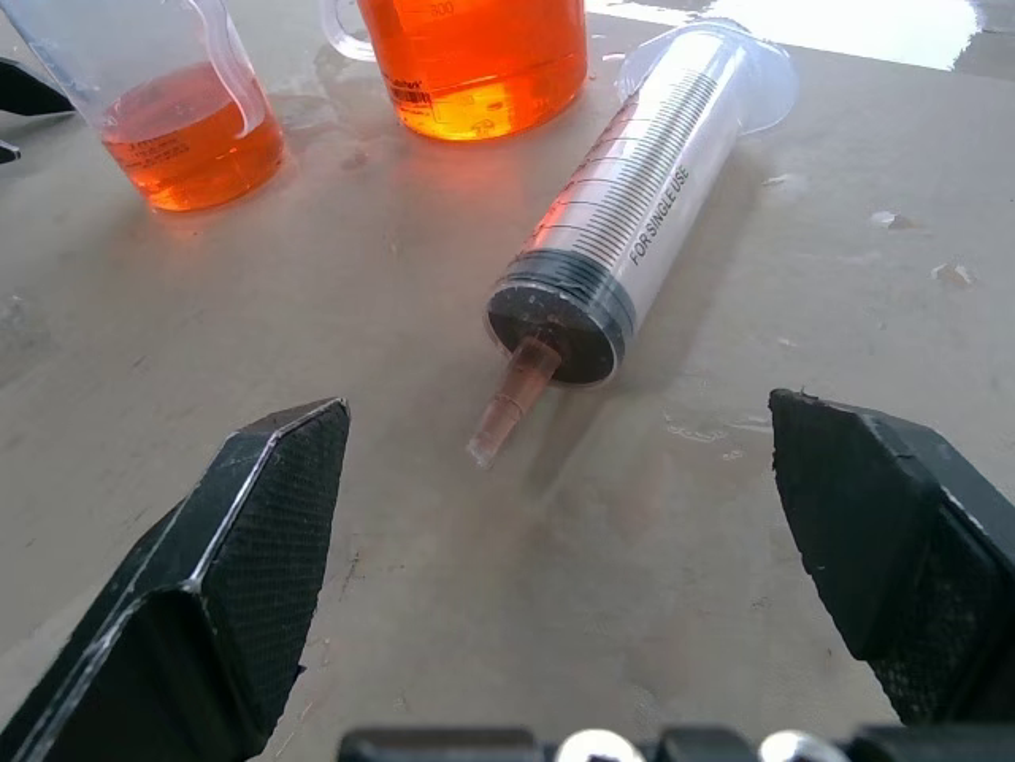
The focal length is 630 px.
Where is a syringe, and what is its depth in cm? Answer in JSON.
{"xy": [568, 305], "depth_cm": 14.2}
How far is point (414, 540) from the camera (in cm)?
13.6
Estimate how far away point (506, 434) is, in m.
0.148
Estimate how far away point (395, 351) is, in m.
0.173
